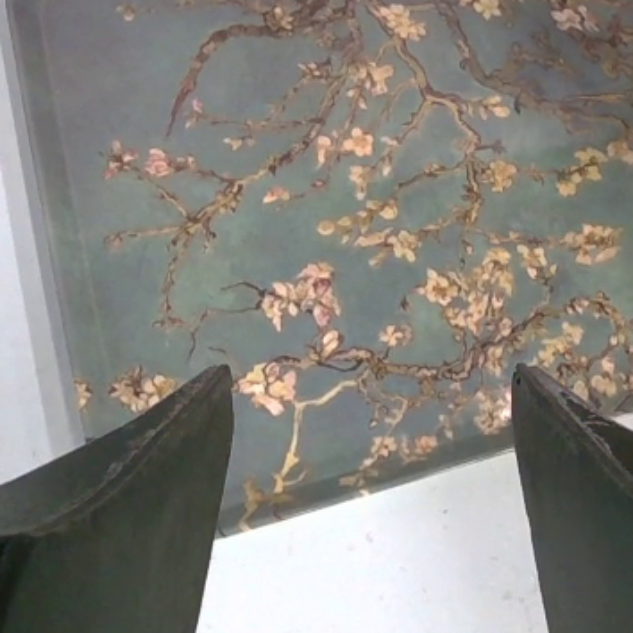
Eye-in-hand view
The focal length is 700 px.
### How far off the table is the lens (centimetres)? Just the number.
32

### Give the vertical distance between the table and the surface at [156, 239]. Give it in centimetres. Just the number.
0

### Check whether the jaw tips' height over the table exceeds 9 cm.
Yes.

